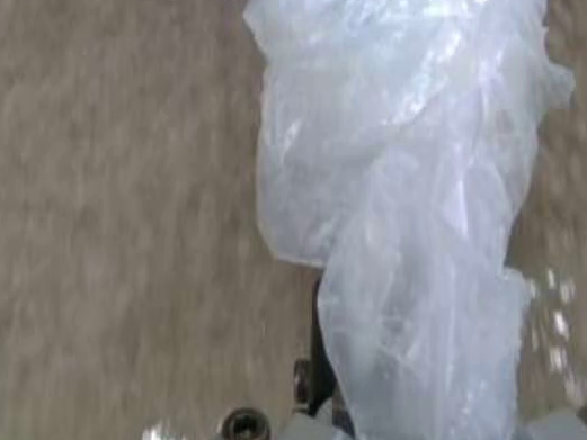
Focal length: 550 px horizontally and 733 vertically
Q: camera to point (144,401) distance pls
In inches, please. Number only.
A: 5.2
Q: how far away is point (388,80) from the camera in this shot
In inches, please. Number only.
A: 3.9
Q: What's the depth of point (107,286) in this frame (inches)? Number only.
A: 5.8
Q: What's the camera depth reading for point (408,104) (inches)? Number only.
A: 3.8
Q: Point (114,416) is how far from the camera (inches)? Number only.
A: 5.2
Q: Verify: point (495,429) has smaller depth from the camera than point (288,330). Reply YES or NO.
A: YES
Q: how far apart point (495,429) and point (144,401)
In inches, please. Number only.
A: 3.2
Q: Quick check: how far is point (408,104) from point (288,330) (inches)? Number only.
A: 2.0
